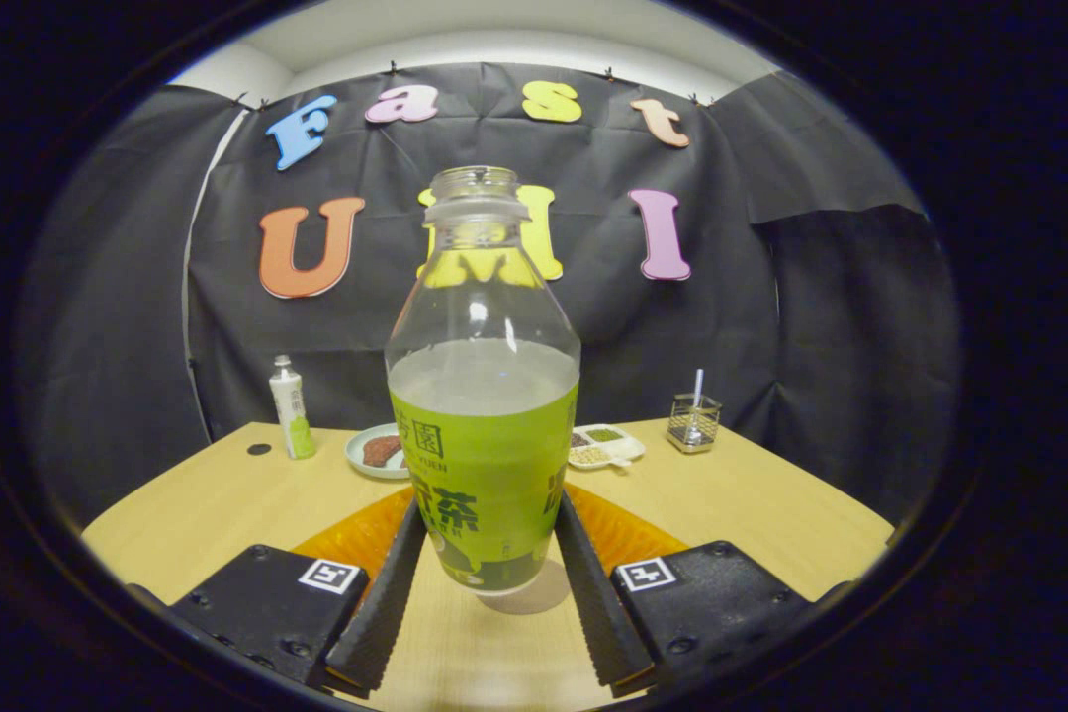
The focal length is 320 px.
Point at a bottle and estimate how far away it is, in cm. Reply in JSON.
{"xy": [481, 354], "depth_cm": 8.4}
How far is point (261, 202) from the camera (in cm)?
61.0
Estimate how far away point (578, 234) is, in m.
0.70
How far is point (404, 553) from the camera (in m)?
0.09
